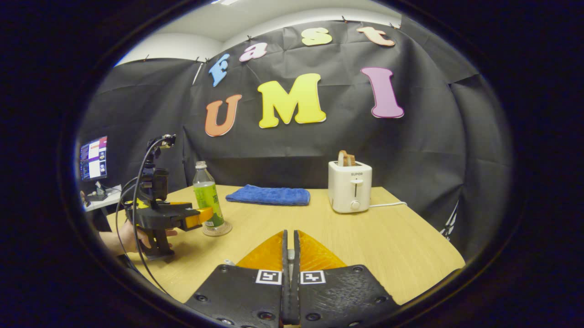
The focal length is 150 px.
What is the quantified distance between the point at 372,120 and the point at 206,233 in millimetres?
754

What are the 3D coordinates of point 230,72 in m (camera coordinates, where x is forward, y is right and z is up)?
(0.753, -0.450, 0.777)

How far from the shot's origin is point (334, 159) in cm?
63.3

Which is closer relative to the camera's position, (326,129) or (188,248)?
(188,248)

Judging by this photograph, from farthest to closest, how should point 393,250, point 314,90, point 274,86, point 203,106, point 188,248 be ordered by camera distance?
point 203,106, point 274,86, point 314,90, point 188,248, point 393,250

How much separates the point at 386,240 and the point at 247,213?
42.1 cm

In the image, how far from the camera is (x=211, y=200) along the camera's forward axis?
306mm

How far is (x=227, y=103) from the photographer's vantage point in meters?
0.769

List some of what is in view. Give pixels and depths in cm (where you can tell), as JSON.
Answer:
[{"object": "bottle", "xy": [207, 196], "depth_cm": 30.2}, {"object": "monitor", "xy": [94, 157]}, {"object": "white toaster", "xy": [350, 187], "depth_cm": 40.6}, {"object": "wooden table", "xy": [388, 237], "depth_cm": 25.5}, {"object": "folded blue cloth", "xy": [269, 195], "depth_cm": 58.0}]

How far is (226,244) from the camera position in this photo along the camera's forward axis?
0.883 ft

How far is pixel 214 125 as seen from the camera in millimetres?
804

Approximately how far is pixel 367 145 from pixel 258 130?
0.541m

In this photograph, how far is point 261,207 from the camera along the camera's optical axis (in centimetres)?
49.9

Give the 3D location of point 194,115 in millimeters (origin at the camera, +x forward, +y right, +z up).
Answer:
(838, -740, 443)

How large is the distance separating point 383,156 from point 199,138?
3.625 feet

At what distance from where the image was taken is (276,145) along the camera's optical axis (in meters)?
0.704

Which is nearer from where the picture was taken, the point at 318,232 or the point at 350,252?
the point at 350,252

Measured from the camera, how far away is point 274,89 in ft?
2.199
